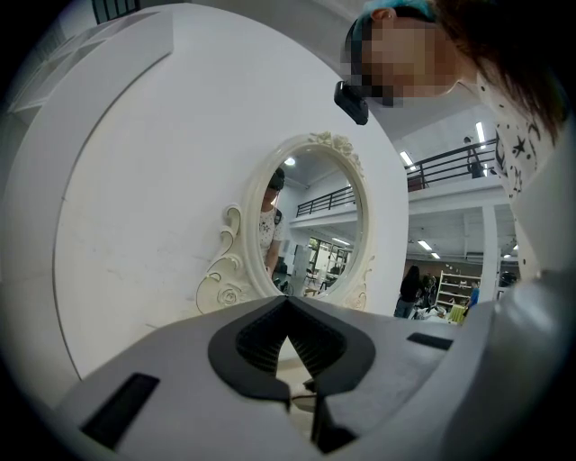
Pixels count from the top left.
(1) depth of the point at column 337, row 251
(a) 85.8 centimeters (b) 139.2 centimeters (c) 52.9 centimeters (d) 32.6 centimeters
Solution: (c)
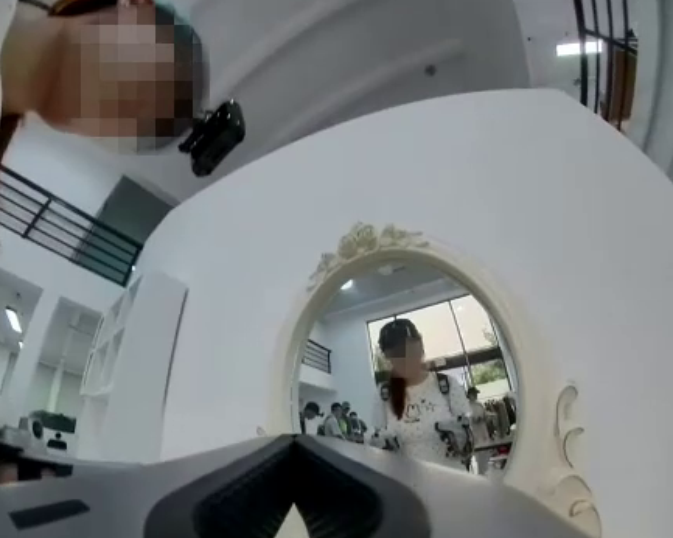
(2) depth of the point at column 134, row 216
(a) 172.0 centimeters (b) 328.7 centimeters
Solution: (b)
